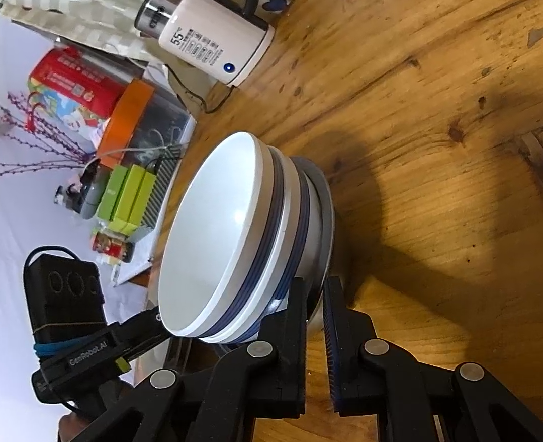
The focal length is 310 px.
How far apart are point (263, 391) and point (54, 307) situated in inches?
8.34

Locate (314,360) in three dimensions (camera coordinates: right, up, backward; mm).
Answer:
(23, -81, -164)

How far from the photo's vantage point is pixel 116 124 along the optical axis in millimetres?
728

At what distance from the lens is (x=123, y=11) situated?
1.733 feet

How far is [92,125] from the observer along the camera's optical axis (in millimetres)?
763

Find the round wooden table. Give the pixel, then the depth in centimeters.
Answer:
(508, 116), 10.8 centimeters

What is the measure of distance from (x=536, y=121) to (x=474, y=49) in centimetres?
6.8

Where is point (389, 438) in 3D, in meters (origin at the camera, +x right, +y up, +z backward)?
(0.022, -0.044, -0.047)

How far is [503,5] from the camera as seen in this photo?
116mm

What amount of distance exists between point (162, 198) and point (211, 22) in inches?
17.18

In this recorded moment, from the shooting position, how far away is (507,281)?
9.2 centimetres

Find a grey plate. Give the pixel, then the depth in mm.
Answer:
(324, 207), 135 mm

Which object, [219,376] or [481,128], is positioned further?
[481,128]

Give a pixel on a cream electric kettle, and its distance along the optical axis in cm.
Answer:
[205, 35], 44.5 cm

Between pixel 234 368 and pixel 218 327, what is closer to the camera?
pixel 234 368

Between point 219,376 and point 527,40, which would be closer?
point 219,376

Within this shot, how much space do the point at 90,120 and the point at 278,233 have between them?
0.875m

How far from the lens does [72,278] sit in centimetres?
22.9

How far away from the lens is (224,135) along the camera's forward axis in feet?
1.529

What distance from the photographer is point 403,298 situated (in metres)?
0.132
